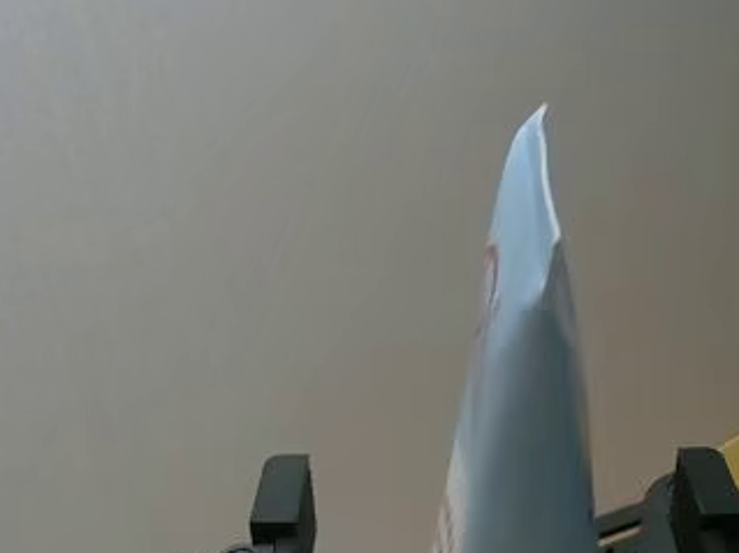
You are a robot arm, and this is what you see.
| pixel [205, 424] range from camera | 39.9 centimetres |
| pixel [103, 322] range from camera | 37.7 centimetres |
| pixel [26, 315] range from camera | 36.3 centimetres |
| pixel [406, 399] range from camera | 44.6 centimetres |
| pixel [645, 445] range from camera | 52.7 centimetres |
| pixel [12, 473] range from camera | 36.3 centimetres |
